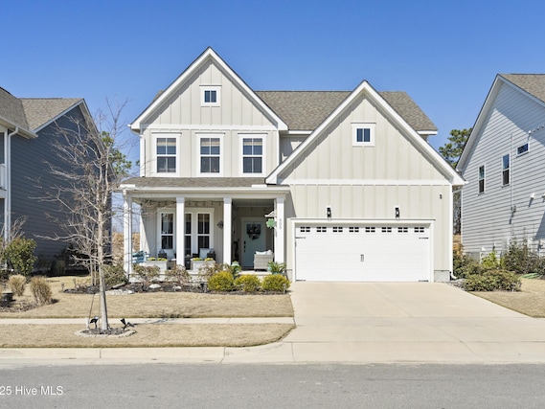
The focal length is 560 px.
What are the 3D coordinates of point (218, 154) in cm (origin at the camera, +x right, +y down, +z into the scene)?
(-217, -202, 2259)

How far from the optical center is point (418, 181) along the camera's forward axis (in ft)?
68.1

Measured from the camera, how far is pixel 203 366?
8.97m

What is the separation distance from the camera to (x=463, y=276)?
68.4 feet

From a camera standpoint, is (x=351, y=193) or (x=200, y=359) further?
(x=351, y=193)

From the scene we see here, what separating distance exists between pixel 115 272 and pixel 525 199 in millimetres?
17412

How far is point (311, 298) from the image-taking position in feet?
53.5

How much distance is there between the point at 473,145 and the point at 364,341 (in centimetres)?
2243

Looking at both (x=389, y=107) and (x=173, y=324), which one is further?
(x=389, y=107)

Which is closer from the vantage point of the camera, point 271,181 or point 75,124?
point 271,181

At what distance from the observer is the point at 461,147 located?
1805 inches

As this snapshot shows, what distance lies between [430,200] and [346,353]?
1230cm

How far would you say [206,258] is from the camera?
22.4 meters

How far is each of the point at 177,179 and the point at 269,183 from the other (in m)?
3.87

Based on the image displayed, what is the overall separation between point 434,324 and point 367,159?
31.2 ft

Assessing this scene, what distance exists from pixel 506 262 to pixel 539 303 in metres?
8.88

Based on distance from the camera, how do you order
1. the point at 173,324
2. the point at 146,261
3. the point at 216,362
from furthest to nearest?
the point at 146,261 > the point at 173,324 > the point at 216,362

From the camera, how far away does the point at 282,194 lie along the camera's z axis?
20200 millimetres

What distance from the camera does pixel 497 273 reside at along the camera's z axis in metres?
18.0

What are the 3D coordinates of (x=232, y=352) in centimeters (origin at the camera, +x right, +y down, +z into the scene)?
(-70, 260, 978)

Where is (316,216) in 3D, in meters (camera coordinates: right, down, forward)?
(1.64, 0.46, 20.72)

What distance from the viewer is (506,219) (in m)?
25.9

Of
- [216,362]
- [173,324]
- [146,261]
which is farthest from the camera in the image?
[146,261]
